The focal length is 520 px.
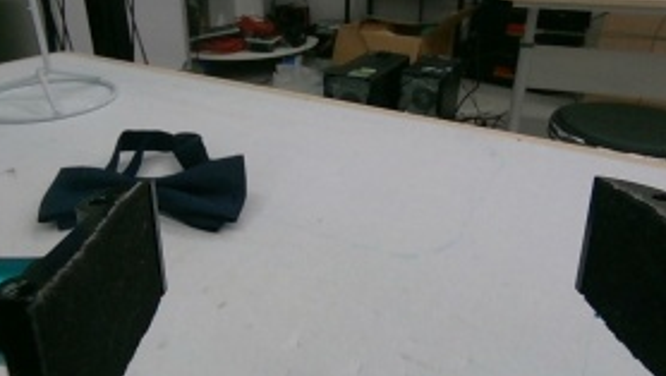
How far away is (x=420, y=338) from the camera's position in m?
0.220

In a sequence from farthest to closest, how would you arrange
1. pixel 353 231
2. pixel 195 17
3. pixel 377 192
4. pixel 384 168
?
pixel 195 17 → pixel 384 168 → pixel 377 192 → pixel 353 231

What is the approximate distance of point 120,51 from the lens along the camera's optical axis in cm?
131.8

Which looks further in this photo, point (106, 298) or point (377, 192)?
point (377, 192)

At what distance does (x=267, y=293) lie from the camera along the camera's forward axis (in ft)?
0.806

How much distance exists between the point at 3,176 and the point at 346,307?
268 millimetres

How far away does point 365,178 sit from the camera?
35.8cm

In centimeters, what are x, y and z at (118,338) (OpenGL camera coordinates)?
(-3.4, -2.4, -8.1)

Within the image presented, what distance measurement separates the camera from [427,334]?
0.223m

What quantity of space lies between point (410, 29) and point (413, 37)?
21.3cm

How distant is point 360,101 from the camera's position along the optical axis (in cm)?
168.5

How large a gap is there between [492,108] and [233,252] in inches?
92.80

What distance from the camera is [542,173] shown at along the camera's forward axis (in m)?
0.367

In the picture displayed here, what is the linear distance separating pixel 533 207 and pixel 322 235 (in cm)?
13.5

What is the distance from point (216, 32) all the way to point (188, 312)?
3015mm

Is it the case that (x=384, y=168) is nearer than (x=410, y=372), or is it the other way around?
(x=410, y=372)

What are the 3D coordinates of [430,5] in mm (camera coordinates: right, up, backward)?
(573, 1079, -3095)

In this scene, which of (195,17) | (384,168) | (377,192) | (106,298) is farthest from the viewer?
(195,17)

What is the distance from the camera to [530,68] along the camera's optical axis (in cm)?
178.1

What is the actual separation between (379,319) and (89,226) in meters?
0.172

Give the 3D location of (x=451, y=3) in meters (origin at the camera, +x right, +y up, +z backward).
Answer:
(0.683, 1.065, -3.018)

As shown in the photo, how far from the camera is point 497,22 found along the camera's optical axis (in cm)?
265.5
